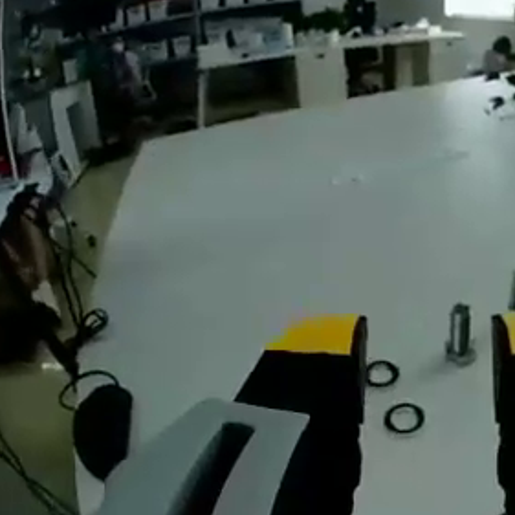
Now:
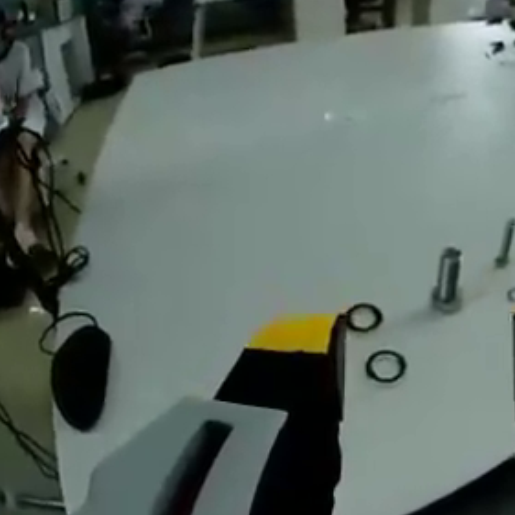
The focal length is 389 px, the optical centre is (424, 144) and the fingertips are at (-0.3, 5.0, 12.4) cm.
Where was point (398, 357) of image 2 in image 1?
[416, 409]
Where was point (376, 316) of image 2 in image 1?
[393, 371]
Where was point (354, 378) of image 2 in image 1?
[373, 430]
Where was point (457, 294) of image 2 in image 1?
[469, 346]
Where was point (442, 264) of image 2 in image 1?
[453, 319]
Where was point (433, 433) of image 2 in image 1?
[451, 478]
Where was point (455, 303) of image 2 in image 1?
[468, 355]
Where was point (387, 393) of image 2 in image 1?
[405, 443]
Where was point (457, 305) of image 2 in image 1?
[470, 357]
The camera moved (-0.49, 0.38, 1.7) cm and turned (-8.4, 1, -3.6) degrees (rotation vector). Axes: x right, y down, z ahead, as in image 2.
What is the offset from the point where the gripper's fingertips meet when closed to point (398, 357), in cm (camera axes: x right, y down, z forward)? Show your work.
Match in image 1: (416, 409)
Lens distortion: too large to triangulate
Estimated depth ~ 29.8 cm
Right of the camera ~ -2.3 cm
Down from the camera ~ 18.3 cm
From the fingertips = (right, down, depth) - fingertips = (-2.3, 18.3, 29.8) - (-0.3, 5.0, 12.4) = (-2.0, 13.3, 17.4) cm
Between the fingers? no
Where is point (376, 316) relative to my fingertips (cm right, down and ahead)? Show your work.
Match in image 1: (393, 371)
Lens distortion: too large to triangulate
Estimated depth ~ 33.7 cm
Right of the camera ~ -4.5 cm
Down from the camera ~ 16.1 cm
From the fingertips = (right, down, depth) - fingertips = (-4.5, 16.1, 33.7) - (-0.3, 5.0, 12.4) = (-4.2, 11.1, 21.3) cm
Between the fingers? no
